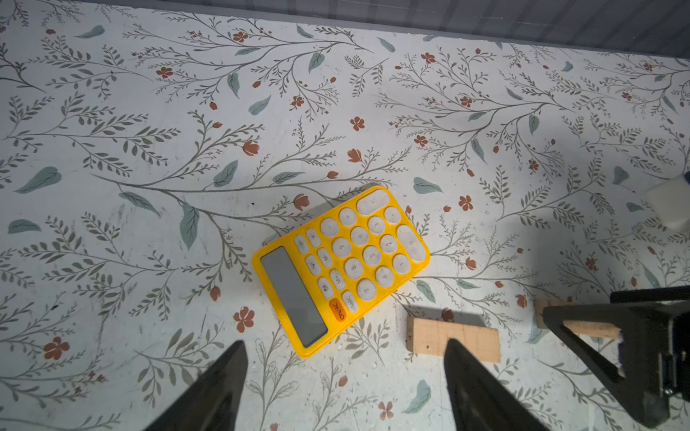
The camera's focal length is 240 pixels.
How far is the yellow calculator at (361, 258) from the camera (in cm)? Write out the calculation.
Actual span: about 13.8 cm
Edge pixels: (274, 308), (415, 229)
Span in pixels = sqrt((415 - 274)^2 + (308 - 229)^2) = 162 px
Distance = focal length * actual span / span in pixels = 240 * 13.8 / 162 = 20.4 cm
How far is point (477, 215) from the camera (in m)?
0.255
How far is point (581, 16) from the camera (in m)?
0.368
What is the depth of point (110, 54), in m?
0.260
